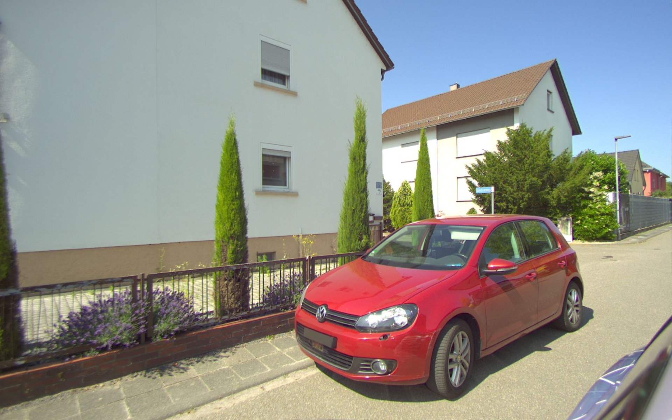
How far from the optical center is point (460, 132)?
2249 centimetres

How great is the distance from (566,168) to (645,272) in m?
9.39

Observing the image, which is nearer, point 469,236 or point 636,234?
point 469,236

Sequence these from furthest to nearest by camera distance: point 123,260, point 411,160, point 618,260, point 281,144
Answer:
point 411,160
point 618,260
point 281,144
point 123,260

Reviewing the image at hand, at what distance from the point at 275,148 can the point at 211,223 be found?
8.28 feet

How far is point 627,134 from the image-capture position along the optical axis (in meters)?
16.8

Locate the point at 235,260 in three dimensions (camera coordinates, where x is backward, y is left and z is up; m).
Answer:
(-8.43, 2.34, -1.27)

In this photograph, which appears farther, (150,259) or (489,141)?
(489,141)

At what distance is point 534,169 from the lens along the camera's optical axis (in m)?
16.3

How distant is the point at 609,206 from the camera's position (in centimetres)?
1641

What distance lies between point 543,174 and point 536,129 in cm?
561

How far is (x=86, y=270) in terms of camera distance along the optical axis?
6.51m

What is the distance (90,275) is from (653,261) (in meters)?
14.2

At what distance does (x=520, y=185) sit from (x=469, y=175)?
5.47 metres

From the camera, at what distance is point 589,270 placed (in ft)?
28.6

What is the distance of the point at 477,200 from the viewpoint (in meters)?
19.5

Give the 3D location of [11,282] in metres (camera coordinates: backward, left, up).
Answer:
(-5.83, 5.37, -1.24)

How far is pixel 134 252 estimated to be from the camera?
7.01 meters

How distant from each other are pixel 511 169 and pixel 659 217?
17.5 m

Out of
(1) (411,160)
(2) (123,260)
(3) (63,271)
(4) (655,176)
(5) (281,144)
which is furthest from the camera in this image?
(4) (655,176)

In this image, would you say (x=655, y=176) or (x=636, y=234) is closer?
(x=636, y=234)

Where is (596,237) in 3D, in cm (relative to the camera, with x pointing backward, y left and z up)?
(-1645, -1254, -145)

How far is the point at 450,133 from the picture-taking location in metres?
22.9
